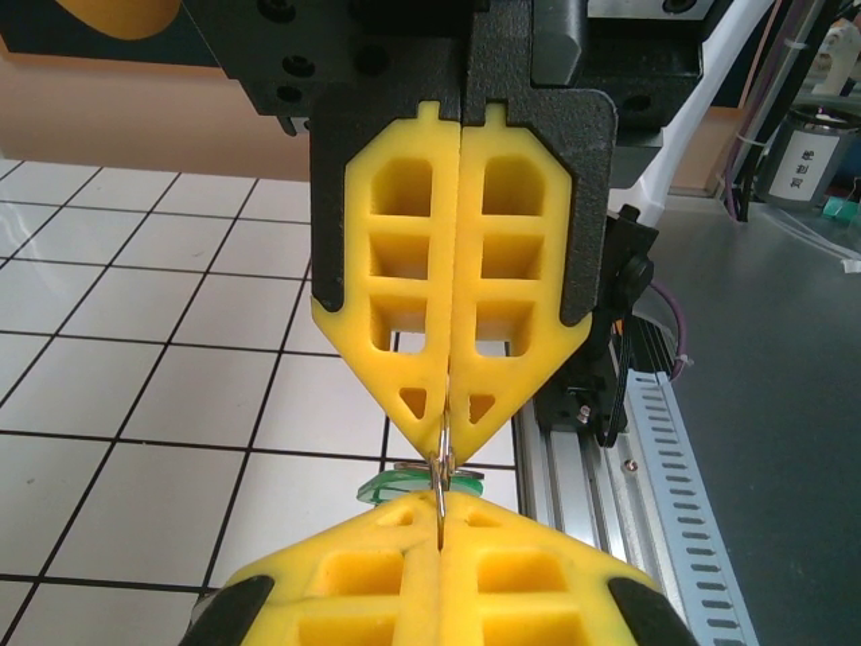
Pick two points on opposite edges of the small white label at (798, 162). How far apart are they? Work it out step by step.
True size: about 5.0 cm
Endpoints: (784, 156), (822, 174)
Size in the image = sqrt((822 - 784)^2 + (174 - 156)^2) = 42 px
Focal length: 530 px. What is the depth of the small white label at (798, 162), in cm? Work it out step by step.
Distance = focal length * true size / size in the image = 530 * 5.0 / 42 = 63.1 cm
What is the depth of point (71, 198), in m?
0.618
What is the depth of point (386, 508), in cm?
8.3
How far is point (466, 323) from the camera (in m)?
0.096
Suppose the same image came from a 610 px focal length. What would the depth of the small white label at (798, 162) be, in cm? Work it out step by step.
Distance = focal length * true size / size in the image = 610 * 5.0 / 42 = 72.6 cm
